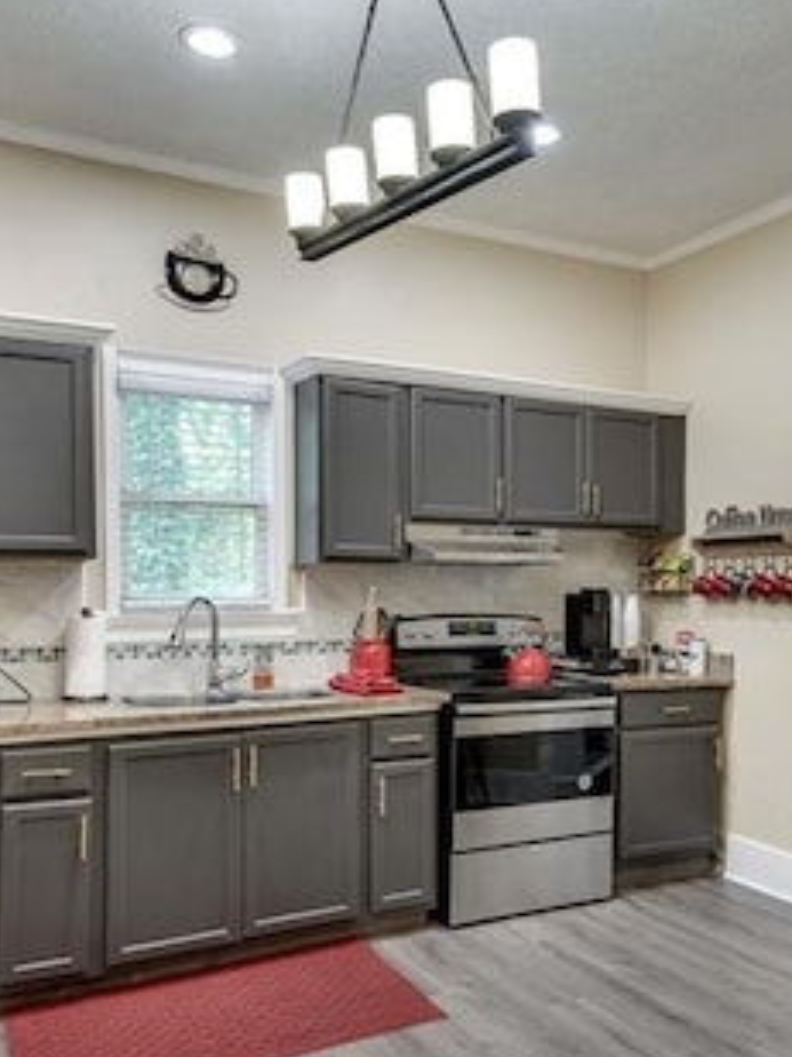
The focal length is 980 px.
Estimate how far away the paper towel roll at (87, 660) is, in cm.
371.3
